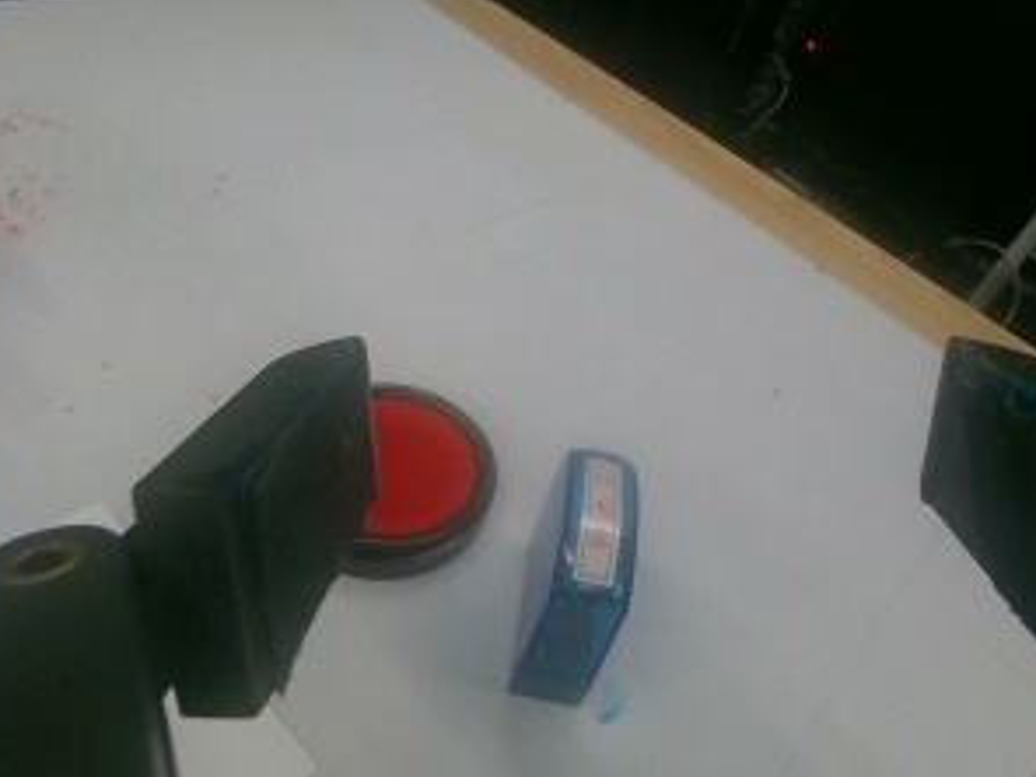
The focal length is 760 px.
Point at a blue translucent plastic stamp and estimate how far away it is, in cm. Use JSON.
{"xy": [582, 544], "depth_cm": 18.5}
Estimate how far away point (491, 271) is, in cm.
34.4
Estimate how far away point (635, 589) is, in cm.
24.5
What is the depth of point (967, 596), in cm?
27.8
